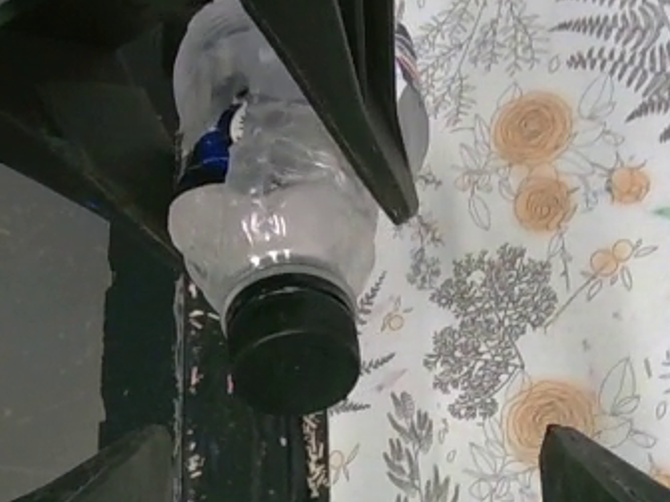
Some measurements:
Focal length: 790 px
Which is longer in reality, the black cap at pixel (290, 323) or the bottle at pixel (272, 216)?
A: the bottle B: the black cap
A
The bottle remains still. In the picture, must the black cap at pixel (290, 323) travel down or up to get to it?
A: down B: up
B
